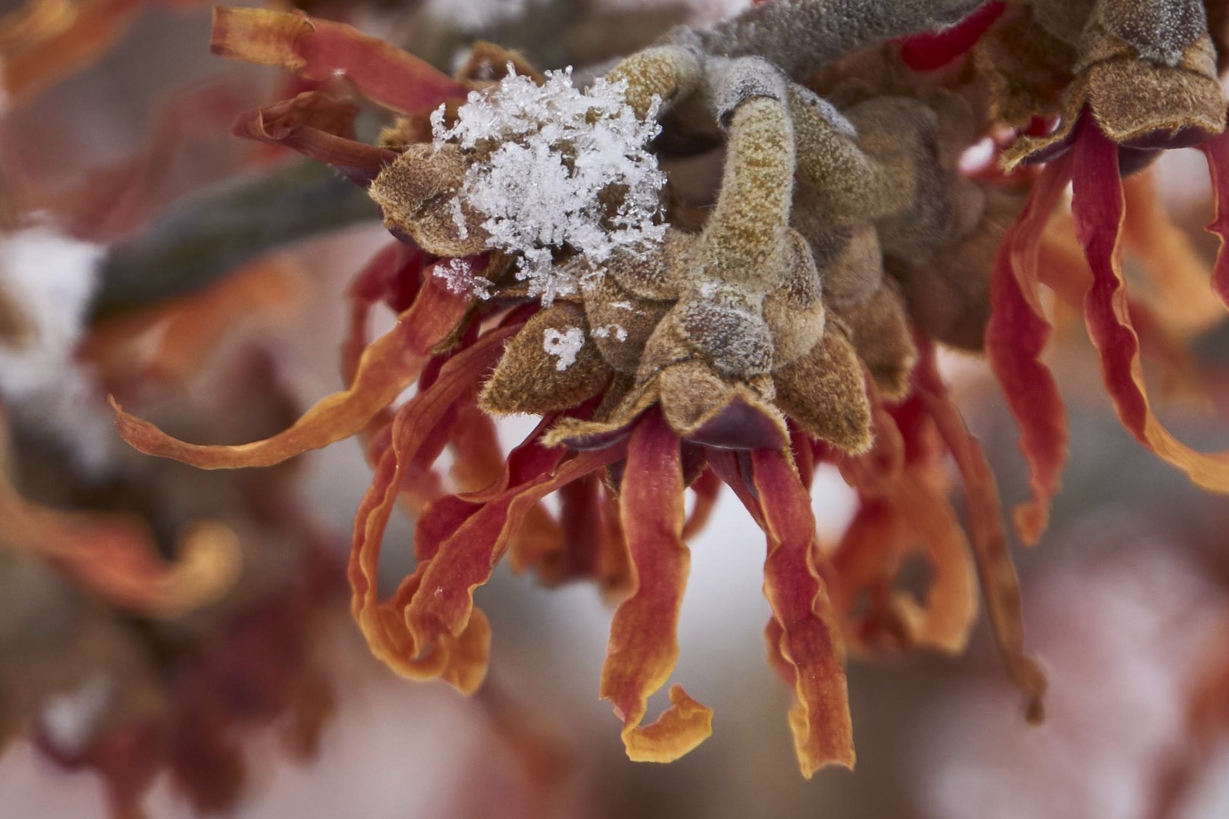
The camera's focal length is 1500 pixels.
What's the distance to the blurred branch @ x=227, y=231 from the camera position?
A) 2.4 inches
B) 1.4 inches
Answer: A
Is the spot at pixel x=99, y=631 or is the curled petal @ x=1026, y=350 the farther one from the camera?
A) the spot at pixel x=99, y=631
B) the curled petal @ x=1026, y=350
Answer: A
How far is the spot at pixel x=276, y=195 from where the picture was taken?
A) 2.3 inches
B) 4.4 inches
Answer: A
